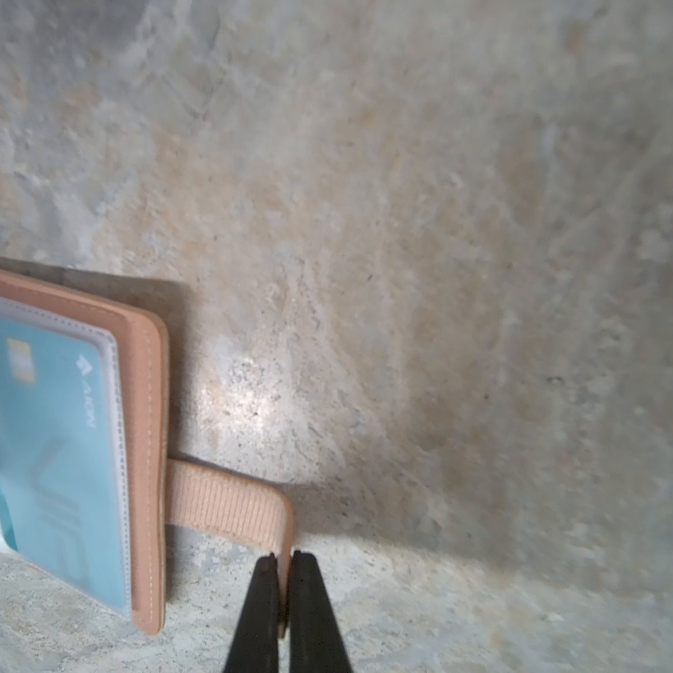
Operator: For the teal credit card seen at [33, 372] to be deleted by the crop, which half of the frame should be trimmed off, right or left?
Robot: left
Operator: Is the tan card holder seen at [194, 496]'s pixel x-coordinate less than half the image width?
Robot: yes
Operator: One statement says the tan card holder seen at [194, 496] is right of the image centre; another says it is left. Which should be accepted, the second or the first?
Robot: the second
